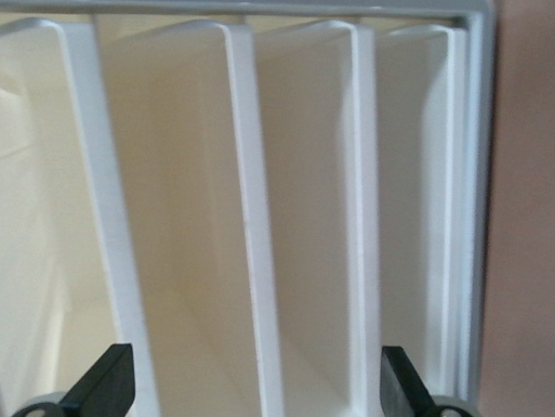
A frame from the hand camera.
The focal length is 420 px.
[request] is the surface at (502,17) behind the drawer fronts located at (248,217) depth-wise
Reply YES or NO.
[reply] YES
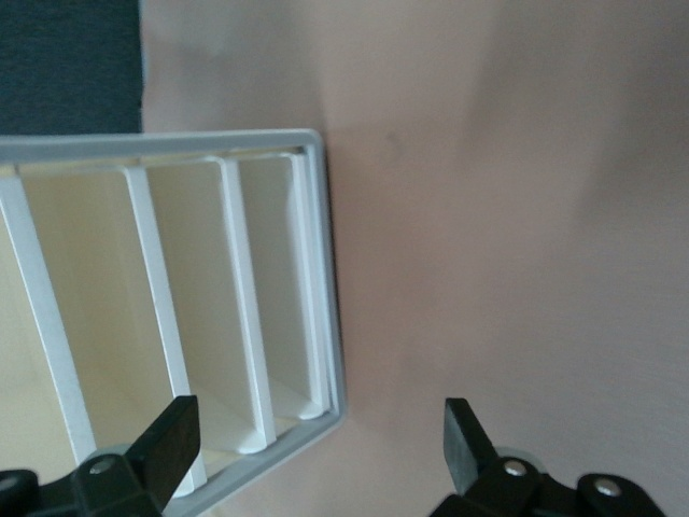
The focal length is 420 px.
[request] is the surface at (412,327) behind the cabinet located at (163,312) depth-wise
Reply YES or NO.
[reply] YES
